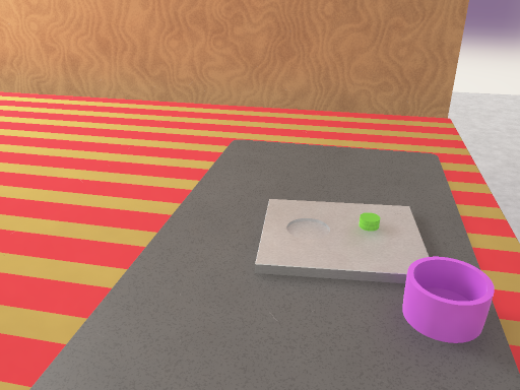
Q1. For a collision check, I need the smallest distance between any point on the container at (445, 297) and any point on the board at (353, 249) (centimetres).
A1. 0.8

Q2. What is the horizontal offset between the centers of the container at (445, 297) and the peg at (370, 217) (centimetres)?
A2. 11.3

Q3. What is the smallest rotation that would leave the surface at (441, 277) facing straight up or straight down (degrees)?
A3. 89

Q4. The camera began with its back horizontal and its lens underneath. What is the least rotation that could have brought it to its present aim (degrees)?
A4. 64

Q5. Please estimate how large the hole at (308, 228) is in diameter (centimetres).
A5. 3.8

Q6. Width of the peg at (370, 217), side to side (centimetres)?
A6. 1.8

